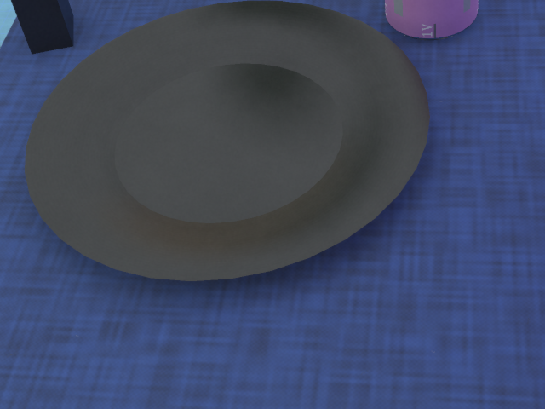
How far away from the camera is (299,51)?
671mm

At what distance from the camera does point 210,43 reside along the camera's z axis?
0.688 meters

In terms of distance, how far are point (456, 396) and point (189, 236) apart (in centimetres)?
18.3

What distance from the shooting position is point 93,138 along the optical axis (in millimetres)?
636

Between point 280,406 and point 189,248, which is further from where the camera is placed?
point 189,248

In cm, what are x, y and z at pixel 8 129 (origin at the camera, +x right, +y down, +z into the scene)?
(-18.4, -5.2, 66.6)

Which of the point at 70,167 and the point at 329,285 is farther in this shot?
the point at 70,167

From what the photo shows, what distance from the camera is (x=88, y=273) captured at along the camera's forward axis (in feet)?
1.858

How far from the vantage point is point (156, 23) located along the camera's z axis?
2.296 feet

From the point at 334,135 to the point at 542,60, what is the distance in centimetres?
15.5

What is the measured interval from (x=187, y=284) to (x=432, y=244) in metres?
0.143

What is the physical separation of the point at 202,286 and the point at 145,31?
23.3 centimetres

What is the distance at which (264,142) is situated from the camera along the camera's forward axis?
0.619 metres

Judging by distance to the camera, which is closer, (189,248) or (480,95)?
(189,248)

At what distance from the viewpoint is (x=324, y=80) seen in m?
0.652

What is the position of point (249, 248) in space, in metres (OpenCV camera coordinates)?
(-0.013, 0.025, 0.547)

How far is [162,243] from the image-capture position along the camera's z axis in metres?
0.560

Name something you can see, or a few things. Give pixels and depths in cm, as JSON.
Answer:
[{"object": "plate", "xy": [226, 141], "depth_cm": 62.4}]
